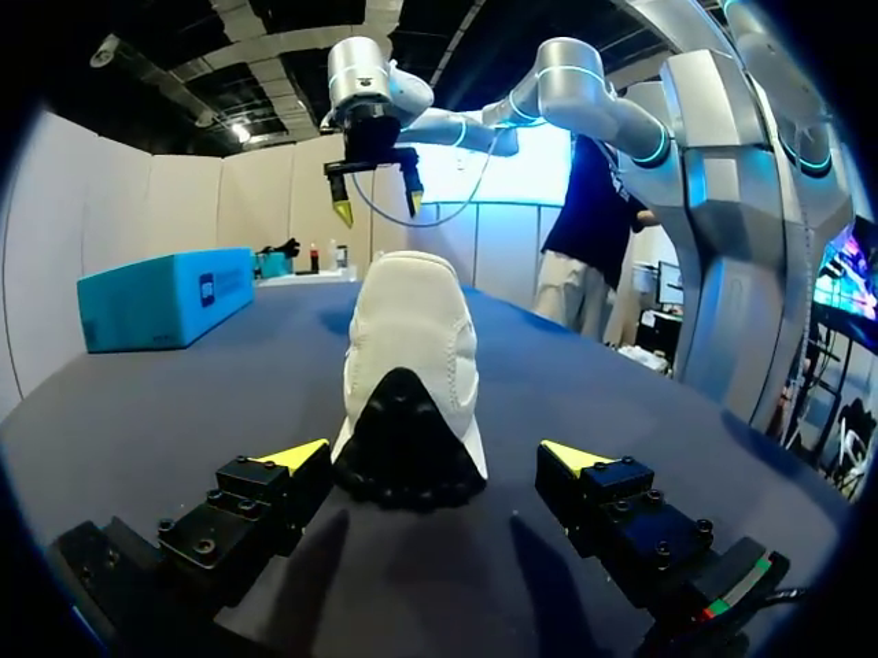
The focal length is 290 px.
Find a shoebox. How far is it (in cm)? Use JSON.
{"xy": [206, 288], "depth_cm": 38.1}
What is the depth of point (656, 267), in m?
2.126
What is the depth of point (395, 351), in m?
0.118
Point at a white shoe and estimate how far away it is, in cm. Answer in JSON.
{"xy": [406, 451], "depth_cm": 12.3}
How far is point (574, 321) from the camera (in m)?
1.153
